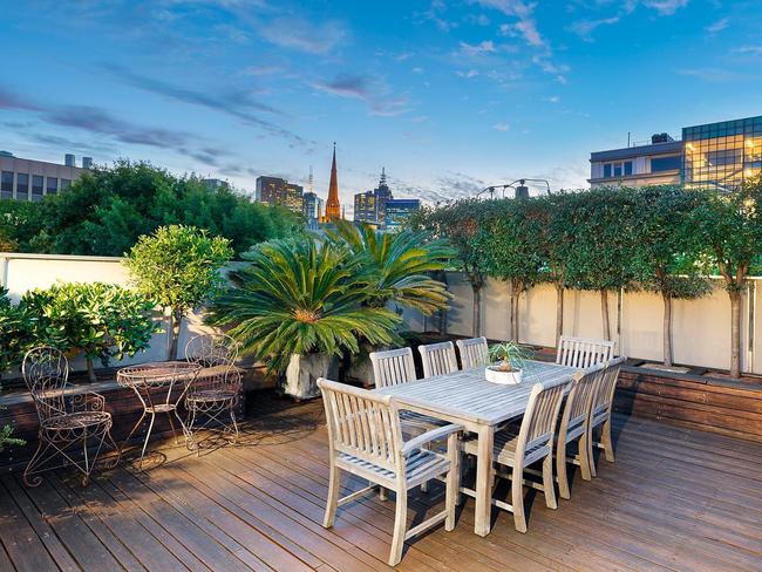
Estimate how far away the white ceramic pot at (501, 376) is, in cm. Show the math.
Opposite edges: (484, 373), (522, 378)
True size: about 31.0 cm
Apparent size = sqrt((522 - 484)^2 + (378 - 373)^2) = 38 px
Focal length: about 460 px
Depth = focal length * true size / apparent size = 460 * 31.0 / 38 = 375.3 cm
